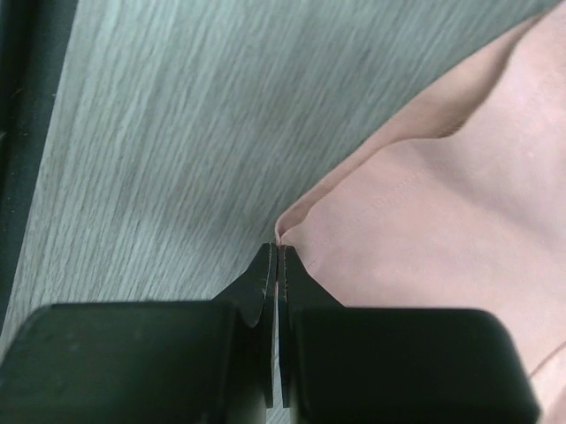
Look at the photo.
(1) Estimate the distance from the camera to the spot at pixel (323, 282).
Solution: Approximately 16.6 cm.
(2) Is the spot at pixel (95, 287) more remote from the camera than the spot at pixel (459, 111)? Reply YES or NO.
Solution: YES
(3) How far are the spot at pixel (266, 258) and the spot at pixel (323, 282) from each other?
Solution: 5.2 cm
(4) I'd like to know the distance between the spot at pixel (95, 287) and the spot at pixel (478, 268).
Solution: roughly 18.2 cm
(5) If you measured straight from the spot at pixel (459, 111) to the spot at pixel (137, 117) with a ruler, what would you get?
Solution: My estimate is 12.4 cm.
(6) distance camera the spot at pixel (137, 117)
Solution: The spot at pixel (137, 117) sits about 13.0 cm away.
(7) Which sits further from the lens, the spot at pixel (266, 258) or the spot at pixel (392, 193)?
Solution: the spot at pixel (392, 193)
